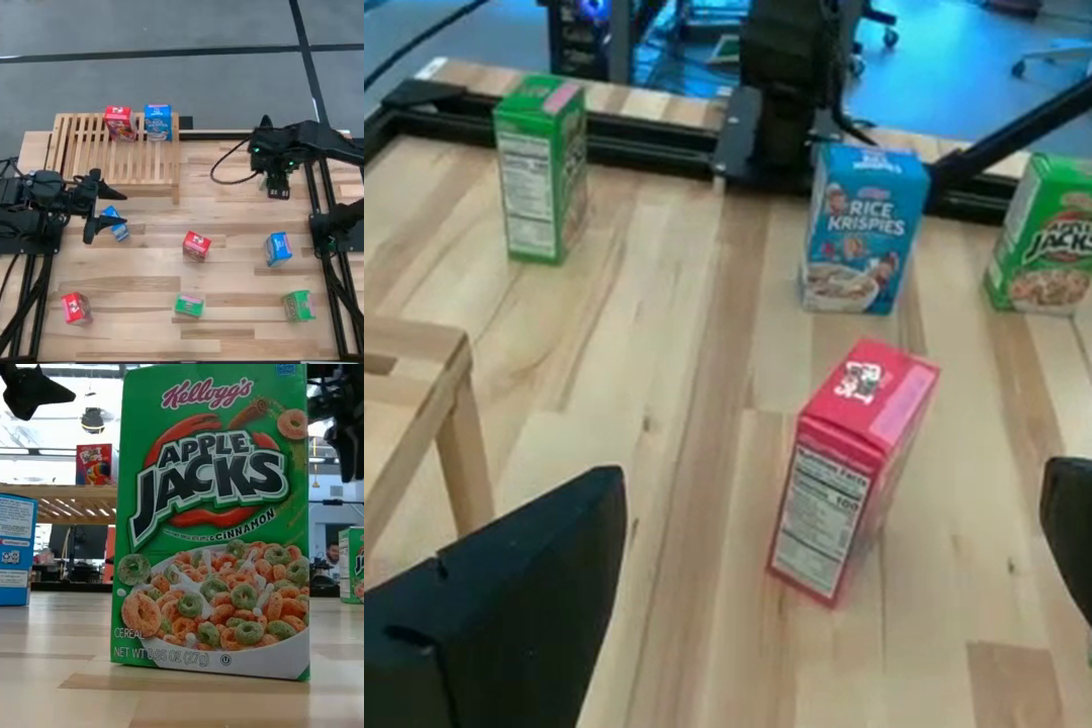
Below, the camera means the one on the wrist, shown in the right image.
**Range to the red box at <854, 473>?
Options: 51.3 centimeters | 81.6 centimeters | 32.3 centimeters**
32.3 centimeters

**Hey, how wide's the red box at <854, 473>?
Options: 4.5 centimeters | 1.0 centimeters | 2.2 centimeters**
4.5 centimeters

**Before I go further, how long is the red box at <854, 473>?
Options: 13.4 centimeters | 7.4 centimeters**
13.4 centimeters

